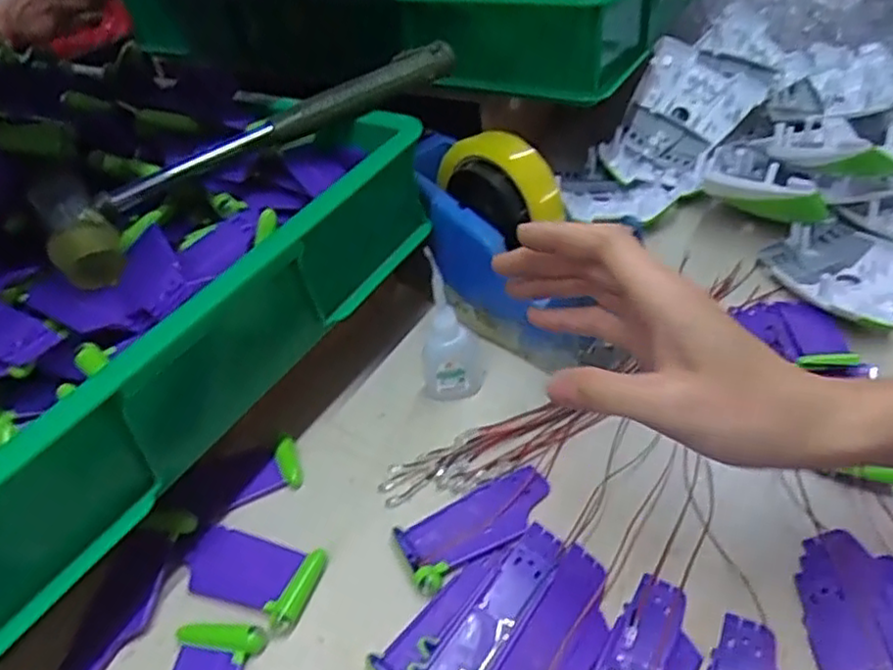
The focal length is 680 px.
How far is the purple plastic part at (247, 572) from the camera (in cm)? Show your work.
Edges: (194, 544), (311, 596)
True size ~ 6.7 cm
Size in the image = sqrt((311 - 194)**2 + (596 - 544)**2) = 128 px
Distance from the camera = focal length * true size / size in the image = 680 * 6.7 / 128 = 35.6 cm
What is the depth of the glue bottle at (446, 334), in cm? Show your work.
Edges: (430, 251), (430, 397)
True size ~ 9.0 cm
Size in the image = 397 - 251 = 146 px
Distance from the camera = focal length * true size / size in the image = 680 * 9.0 / 146 = 41.9 cm
